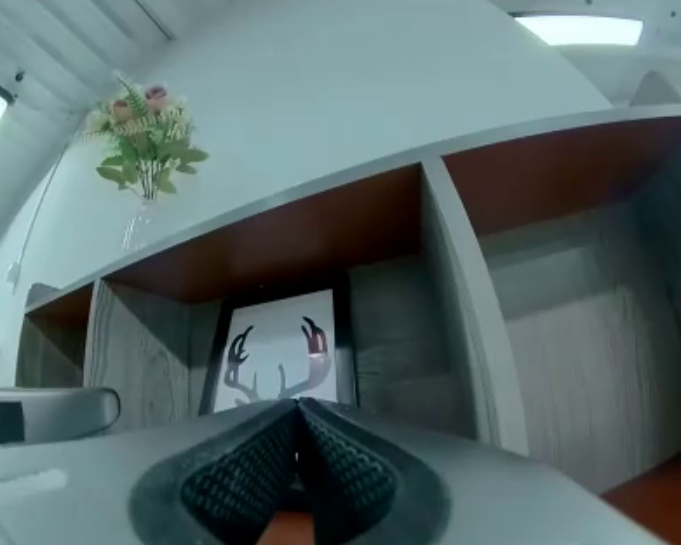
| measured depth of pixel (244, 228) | 6.9 inches. |
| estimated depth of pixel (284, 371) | 8.7 inches. |
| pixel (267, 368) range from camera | 9.0 inches. |
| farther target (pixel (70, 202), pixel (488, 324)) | Pixel (70, 202). |
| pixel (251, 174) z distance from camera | 14.4 inches. |
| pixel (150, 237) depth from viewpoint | 11.7 inches. |
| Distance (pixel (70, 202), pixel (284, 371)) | 42.4 inches. |
